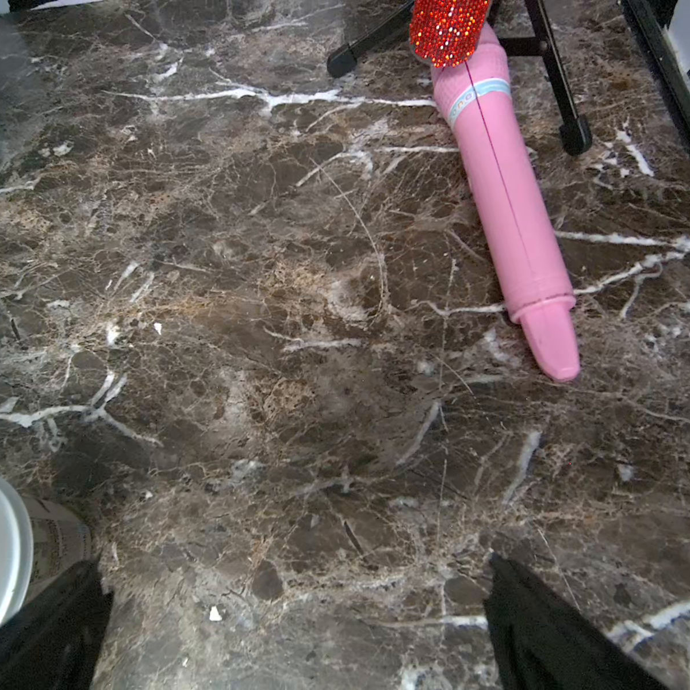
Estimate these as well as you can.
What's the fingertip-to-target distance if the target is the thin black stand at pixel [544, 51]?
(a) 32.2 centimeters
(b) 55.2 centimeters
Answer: (a)
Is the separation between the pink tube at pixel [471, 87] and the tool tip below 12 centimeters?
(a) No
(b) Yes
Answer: (a)
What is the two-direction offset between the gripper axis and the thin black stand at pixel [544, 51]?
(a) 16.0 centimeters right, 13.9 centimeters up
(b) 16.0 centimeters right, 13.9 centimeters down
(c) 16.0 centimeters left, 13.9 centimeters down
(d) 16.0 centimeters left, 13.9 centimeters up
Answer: (a)
